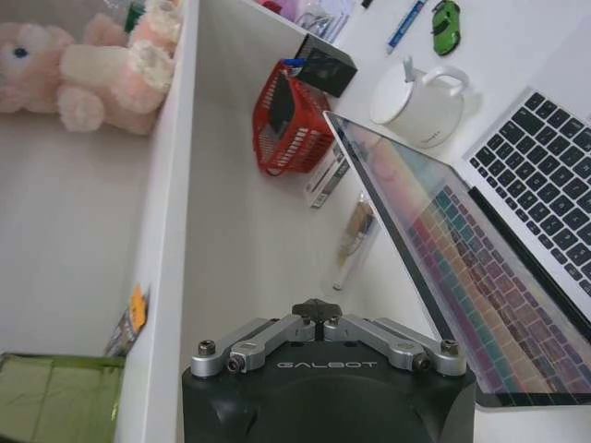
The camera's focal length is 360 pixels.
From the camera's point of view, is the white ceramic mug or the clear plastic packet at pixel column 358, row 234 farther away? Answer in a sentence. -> That's the clear plastic packet.
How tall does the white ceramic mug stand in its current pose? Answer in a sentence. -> It's 0.103 m tall.
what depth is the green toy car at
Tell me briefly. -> Estimated at 0.525 m.
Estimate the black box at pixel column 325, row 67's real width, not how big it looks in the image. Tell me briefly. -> Just about 0.088 m.
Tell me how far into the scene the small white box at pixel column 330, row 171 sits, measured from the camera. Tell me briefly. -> Roughly 0.716 m.
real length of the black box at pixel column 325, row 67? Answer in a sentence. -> I'd put the black box at pixel column 325, row 67 at 0.127 m.
